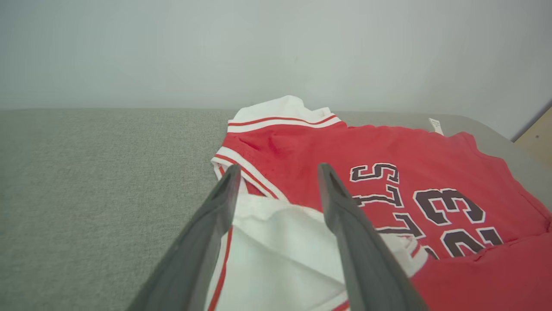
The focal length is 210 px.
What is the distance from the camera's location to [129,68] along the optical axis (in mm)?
365

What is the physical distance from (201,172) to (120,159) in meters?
0.078

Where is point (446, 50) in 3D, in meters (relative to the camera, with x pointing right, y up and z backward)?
(0.447, 0.303, -0.529)

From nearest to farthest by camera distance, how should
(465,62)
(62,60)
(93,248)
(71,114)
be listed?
(93,248) → (71,114) → (62,60) → (465,62)

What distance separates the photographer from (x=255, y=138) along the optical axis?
0.241 metres

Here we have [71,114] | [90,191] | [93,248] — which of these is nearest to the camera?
[93,248]

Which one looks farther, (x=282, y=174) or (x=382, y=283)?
(x=282, y=174)

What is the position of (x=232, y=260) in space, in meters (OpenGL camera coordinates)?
(-0.032, -0.068, -0.149)

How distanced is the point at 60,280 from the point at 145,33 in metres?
0.377

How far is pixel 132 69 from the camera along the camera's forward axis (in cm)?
36.8

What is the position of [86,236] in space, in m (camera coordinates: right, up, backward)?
(-0.133, -0.050, -0.141)

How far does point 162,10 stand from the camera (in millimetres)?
327

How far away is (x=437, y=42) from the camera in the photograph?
0.507 meters

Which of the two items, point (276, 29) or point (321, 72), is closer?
point (276, 29)

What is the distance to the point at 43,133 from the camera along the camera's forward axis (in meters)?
0.209

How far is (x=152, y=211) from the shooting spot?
0.539 ft

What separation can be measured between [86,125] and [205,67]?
0.237m

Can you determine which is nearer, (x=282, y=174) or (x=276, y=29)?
(x=282, y=174)

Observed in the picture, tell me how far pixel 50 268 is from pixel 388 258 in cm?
19.0

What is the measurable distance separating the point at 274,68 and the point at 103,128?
33.0 cm

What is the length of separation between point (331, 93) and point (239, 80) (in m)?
0.233

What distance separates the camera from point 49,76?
335mm

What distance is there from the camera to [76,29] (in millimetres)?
308
